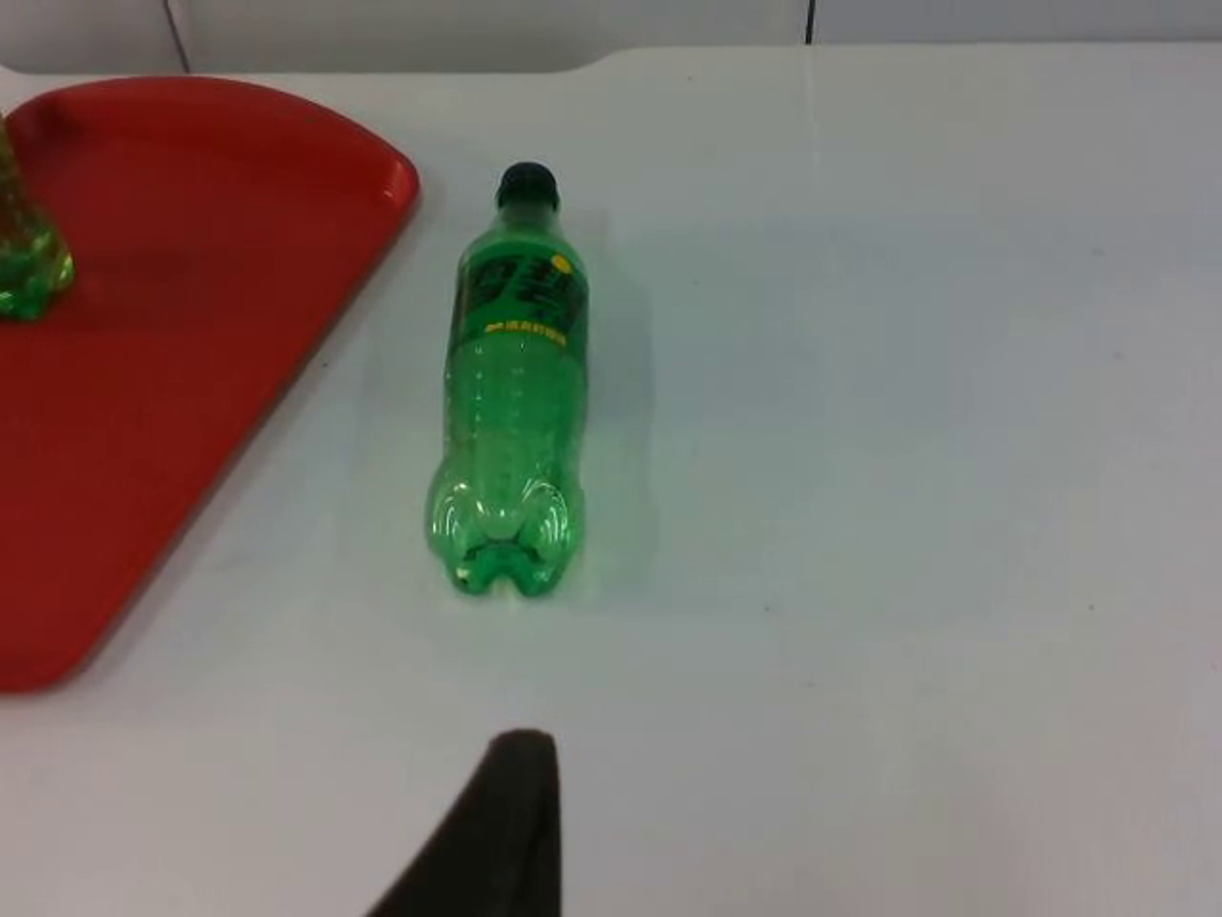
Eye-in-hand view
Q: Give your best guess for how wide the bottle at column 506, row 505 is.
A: 0.058m or so.
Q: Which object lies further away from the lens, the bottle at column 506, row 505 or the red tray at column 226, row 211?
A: It's the red tray.
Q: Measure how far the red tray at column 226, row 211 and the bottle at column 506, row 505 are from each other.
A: ~0.298m
